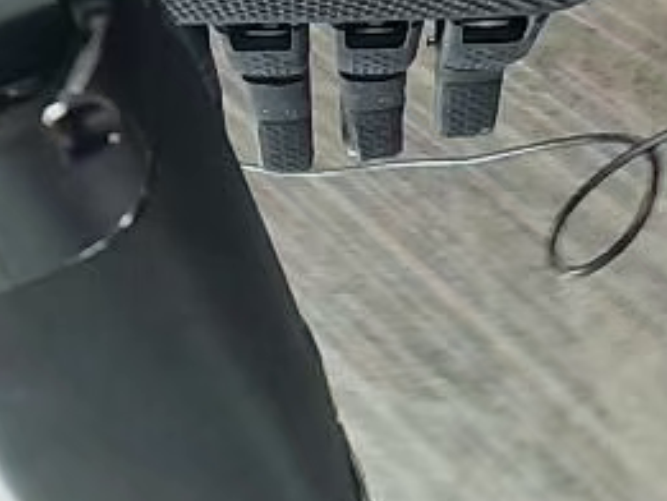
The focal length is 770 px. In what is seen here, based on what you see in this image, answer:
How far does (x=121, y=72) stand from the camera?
5.9 cm

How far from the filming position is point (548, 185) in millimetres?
630

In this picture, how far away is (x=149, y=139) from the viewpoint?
0.059 metres

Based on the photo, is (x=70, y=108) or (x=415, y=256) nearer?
(x=70, y=108)

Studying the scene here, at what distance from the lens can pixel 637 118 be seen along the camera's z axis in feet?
1.919

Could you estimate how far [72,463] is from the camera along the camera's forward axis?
0.068 m

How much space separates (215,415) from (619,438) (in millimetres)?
632

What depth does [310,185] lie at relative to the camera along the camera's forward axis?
0.755m

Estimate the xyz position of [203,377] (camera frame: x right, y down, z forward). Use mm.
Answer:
(-11, 11, 67)

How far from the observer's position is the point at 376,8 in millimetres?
87

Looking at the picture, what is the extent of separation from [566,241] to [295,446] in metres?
0.585

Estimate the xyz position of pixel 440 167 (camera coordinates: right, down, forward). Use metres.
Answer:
(0.093, -0.074, 0.676)

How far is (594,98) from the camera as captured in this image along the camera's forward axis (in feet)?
1.961

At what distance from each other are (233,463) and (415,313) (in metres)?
0.651

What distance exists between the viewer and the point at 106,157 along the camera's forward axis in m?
0.057

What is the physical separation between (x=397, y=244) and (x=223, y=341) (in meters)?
0.650

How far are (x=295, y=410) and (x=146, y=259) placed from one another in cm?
2.5

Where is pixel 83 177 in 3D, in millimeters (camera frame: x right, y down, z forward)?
(-19, -6, 57)

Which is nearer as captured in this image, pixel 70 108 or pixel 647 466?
pixel 70 108

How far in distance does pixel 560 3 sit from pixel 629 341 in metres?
0.577
